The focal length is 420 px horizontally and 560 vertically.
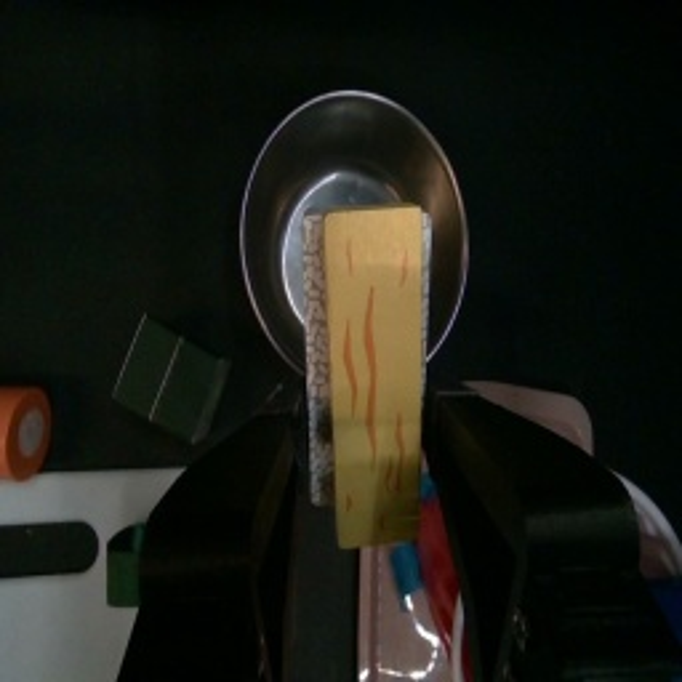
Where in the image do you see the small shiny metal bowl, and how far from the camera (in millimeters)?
(315, 166), 242 millimeters

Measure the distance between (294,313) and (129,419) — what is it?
0.106 m

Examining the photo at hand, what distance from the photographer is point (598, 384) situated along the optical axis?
0.928ft

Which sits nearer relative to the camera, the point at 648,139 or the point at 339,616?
the point at 339,616

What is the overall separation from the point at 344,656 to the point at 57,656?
161mm

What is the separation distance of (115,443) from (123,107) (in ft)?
0.487

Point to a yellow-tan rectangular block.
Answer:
[374,360]

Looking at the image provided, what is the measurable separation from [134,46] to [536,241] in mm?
272

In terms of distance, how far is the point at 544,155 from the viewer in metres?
0.287

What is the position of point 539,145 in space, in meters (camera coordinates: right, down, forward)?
(0.136, -0.101, 0.287)

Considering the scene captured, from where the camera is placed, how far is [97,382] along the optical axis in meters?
0.238

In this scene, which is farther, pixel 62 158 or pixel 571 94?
pixel 571 94

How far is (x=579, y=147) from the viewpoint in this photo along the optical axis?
29.1 centimetres

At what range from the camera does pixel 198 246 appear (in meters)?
0.249

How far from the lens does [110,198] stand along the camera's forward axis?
0.800 feet

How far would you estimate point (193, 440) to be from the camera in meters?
0.210

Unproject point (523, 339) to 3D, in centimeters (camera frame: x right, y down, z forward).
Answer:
(11.9, 0.0, 27.6)

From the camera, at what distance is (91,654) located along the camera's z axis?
23.1 cm
